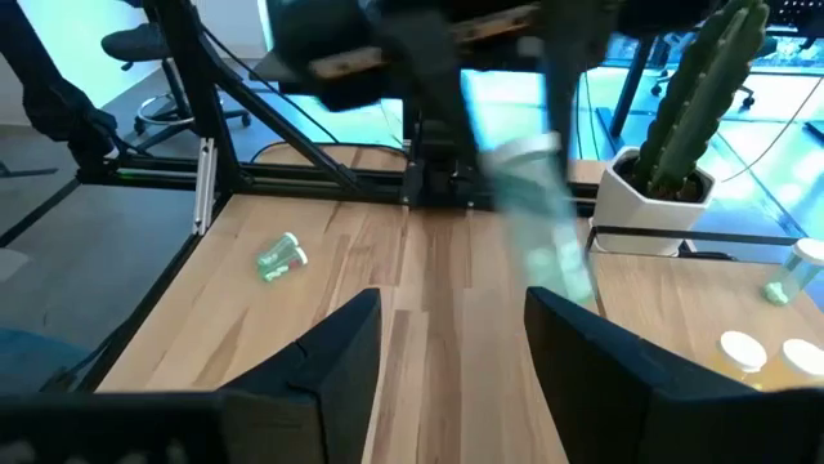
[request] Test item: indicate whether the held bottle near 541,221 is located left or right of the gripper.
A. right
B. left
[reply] A
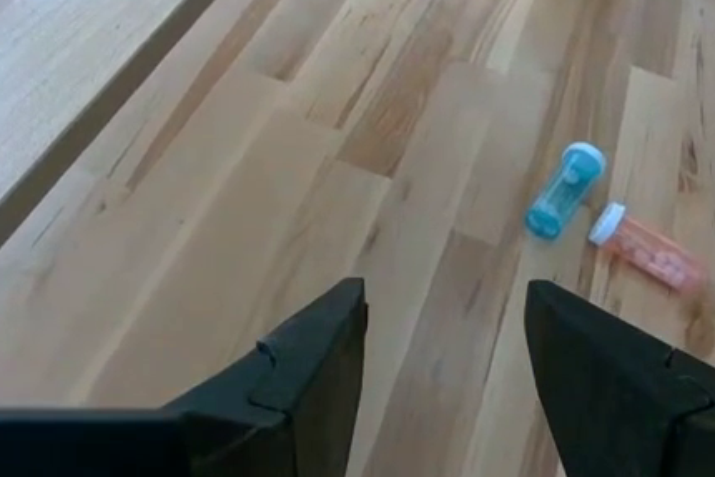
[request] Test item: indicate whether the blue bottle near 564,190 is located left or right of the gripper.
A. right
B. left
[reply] A
